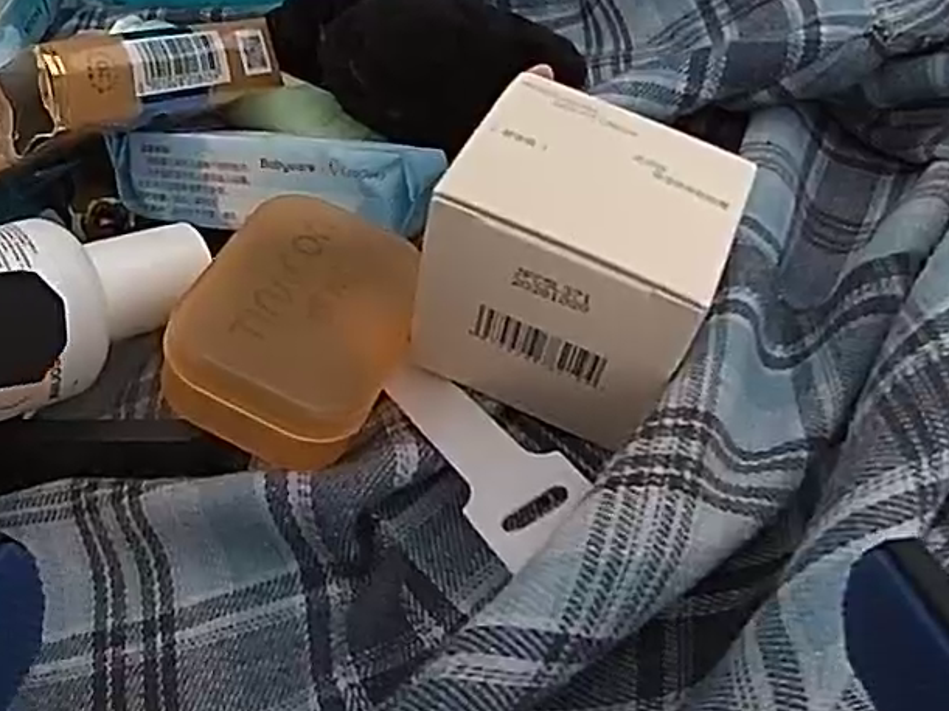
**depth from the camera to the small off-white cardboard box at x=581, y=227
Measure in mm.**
Approximately 161 millimeters.

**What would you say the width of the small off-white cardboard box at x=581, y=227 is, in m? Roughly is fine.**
About 0.05 meters, judging by the image.

